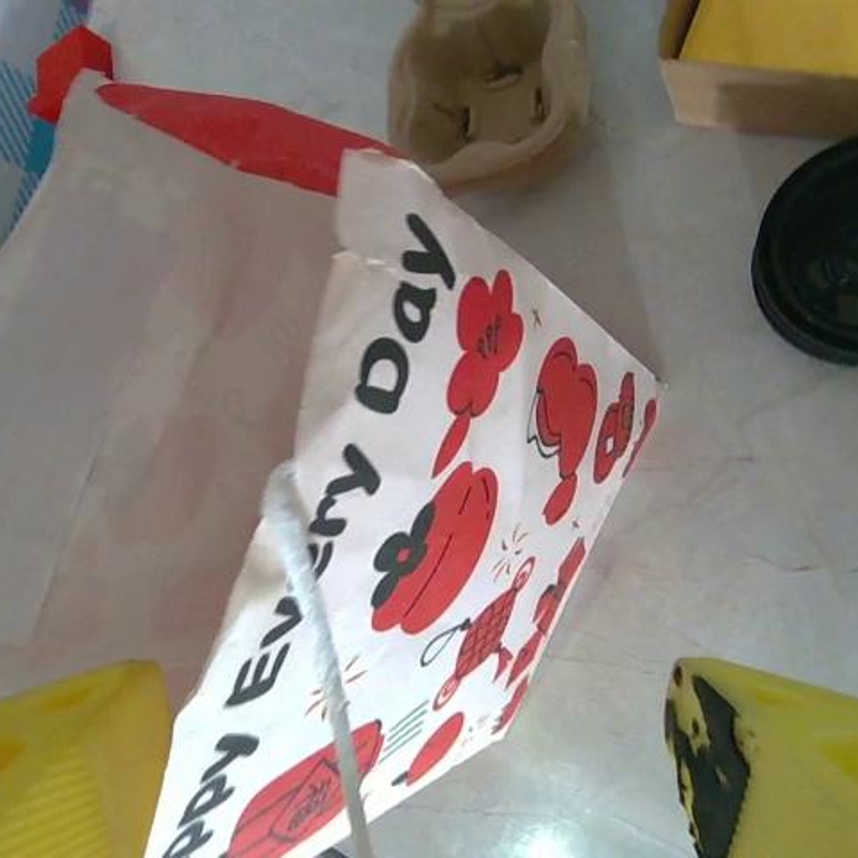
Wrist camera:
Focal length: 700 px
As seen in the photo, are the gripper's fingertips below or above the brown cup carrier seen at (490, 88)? Below.
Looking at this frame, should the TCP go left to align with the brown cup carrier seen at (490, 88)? No.
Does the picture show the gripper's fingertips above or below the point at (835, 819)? Above.
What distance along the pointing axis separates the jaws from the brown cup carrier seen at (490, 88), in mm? Approximately 380 mm.
